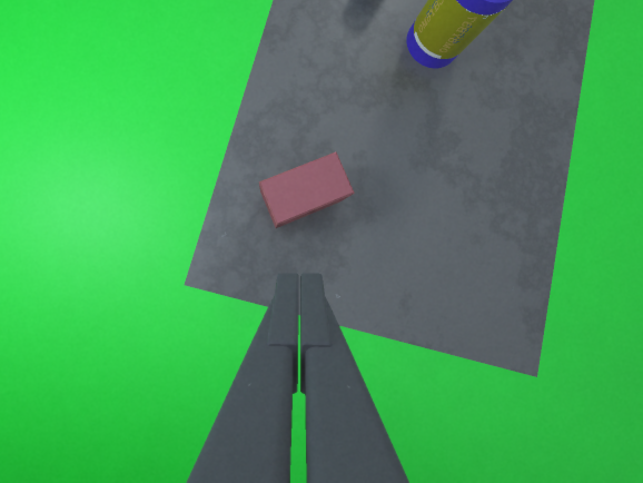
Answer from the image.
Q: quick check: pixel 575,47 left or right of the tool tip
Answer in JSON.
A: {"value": "right"}
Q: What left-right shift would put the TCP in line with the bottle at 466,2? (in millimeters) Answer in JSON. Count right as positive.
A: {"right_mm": 130}
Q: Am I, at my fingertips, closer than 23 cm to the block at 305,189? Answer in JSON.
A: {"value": true}
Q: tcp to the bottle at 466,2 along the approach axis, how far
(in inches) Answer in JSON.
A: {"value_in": 6.9}
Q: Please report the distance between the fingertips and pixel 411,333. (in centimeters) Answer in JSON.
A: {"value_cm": 20.9}
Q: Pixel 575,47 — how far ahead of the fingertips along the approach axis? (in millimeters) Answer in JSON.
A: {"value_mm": 271}
